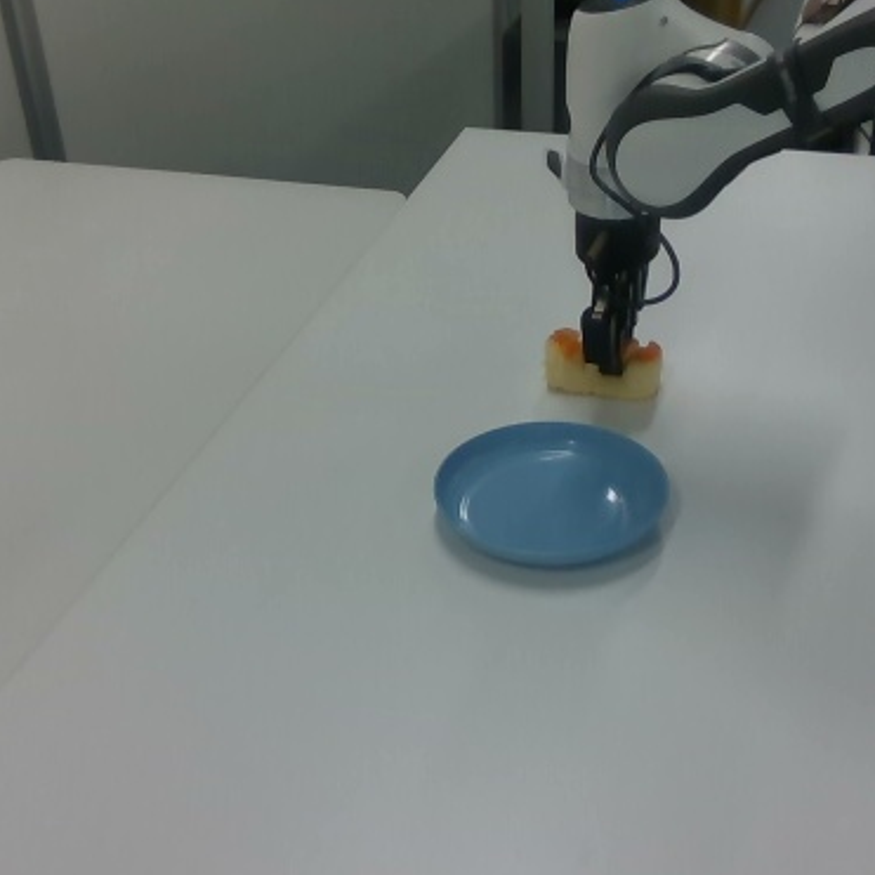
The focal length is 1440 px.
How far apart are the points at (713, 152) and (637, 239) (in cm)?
20.1
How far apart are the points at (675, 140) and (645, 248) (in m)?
0.208
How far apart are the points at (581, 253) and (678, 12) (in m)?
0.227
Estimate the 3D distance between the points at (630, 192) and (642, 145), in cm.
4.2
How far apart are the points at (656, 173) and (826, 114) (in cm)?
12.7
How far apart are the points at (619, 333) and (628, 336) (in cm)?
5.3
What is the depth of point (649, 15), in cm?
111.8
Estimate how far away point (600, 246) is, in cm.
125.4
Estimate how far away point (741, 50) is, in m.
1.113
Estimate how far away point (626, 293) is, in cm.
129.4
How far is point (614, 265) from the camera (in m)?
1.261
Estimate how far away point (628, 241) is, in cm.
124.5
